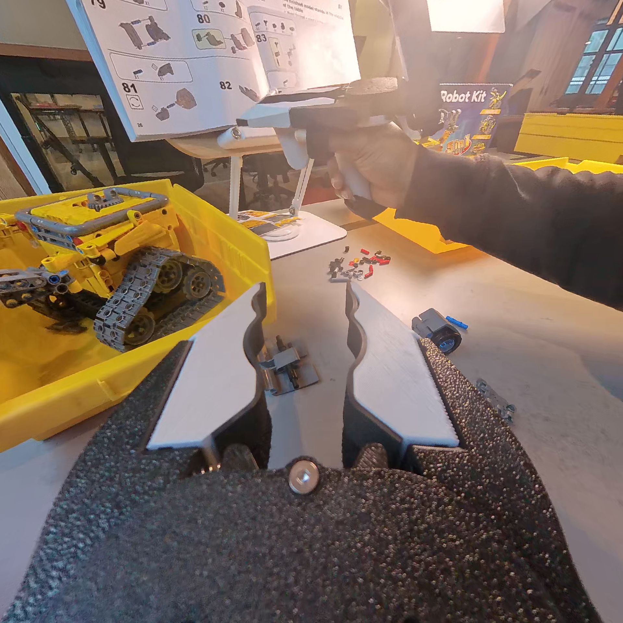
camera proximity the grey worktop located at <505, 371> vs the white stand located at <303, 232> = the grey worktop
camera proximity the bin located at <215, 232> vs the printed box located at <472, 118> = the bin
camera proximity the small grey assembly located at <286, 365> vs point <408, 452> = point <408, 452>
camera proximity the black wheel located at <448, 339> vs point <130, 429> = point <130, 429>
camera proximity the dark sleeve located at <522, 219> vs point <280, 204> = the dark sleeve located at <522, 219>
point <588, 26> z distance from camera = 3543 millimeters
